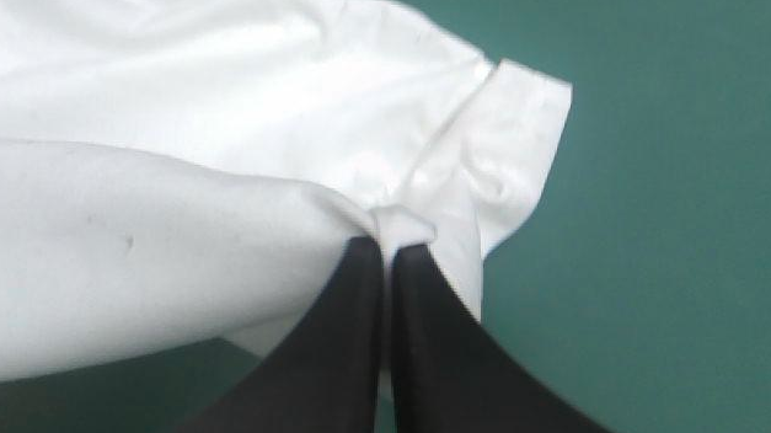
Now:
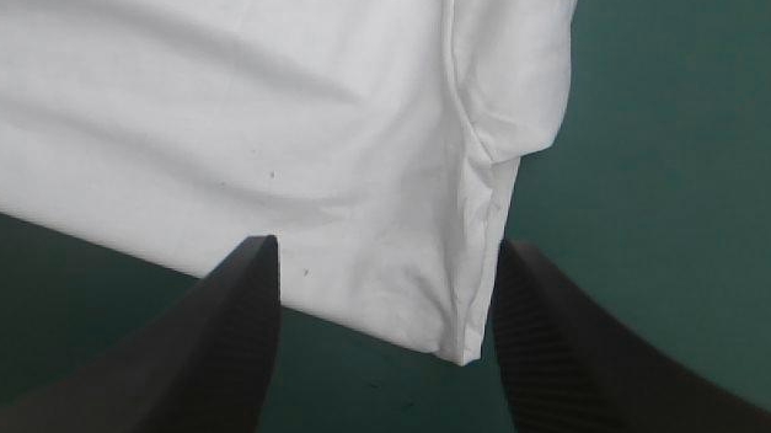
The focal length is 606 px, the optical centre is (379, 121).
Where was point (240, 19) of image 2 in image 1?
out of view
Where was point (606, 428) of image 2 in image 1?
on the gripper
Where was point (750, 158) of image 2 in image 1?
out of view
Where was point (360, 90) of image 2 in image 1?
out of view
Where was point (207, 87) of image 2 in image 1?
out of view
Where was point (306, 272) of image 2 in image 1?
out of view
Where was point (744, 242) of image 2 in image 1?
out of view
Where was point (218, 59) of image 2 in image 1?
out of view
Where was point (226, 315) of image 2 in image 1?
on the gripper
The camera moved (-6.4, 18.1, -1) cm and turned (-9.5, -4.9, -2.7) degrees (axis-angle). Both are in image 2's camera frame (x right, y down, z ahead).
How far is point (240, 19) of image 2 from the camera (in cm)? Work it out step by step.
In image 1: out of view, so can't triangulate
Estimated depth ≈ 31.8 cm
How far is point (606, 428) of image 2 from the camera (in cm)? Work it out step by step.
In image 1: it moves with the camera, so can't triangulate
Estimated depth ≈ 6.7 cm
